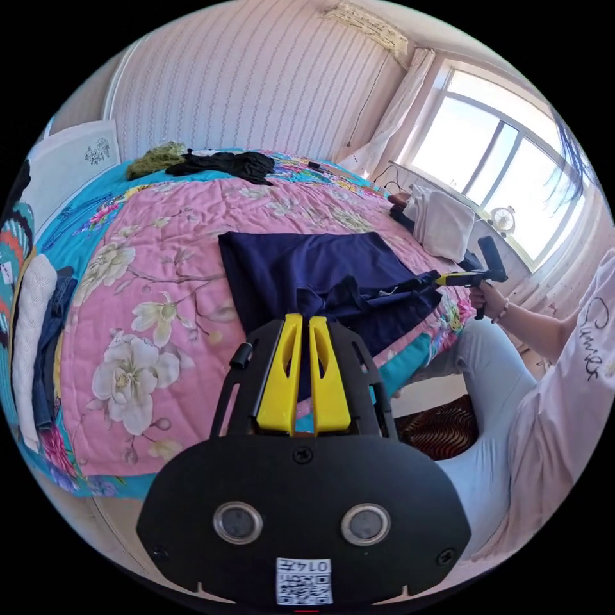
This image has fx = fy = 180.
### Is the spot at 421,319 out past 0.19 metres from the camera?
yes

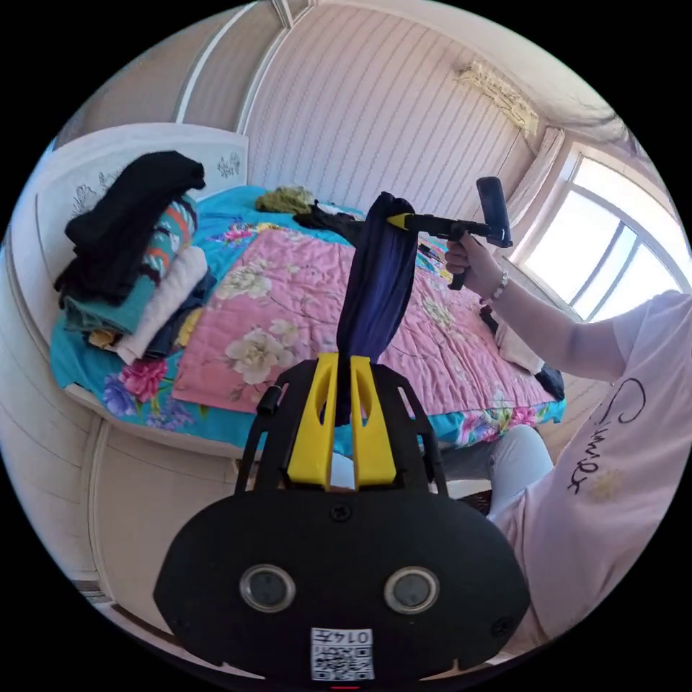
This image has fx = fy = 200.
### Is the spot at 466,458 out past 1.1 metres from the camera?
no

